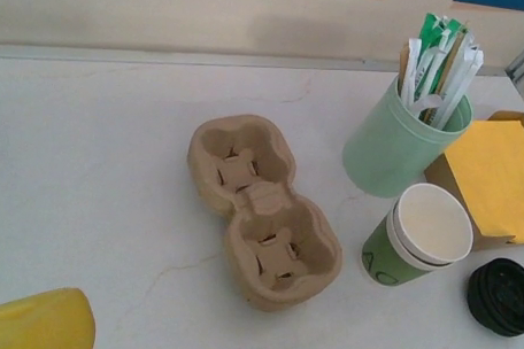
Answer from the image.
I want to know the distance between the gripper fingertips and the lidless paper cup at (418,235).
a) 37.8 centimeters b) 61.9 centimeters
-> a) 37.8 centimeters
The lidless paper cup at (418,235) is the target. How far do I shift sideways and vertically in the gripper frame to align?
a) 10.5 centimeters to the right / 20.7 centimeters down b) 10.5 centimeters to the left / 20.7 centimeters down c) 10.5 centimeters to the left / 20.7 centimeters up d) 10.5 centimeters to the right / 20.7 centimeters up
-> a) 10.5 centimeters to the right / 20.7 centimeters down
